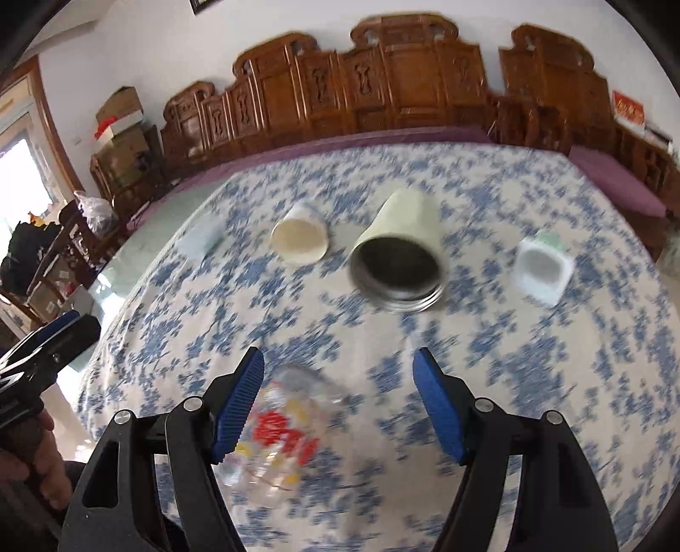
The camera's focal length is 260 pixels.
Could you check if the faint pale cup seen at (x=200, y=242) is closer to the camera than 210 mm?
no

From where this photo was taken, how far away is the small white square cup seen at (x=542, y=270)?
The small white square cup seen at (x=542, y=270) sits about 208 mm away.

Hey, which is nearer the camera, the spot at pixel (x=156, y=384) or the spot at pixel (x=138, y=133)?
Looks like the spot at pixel (x=156, y=384).

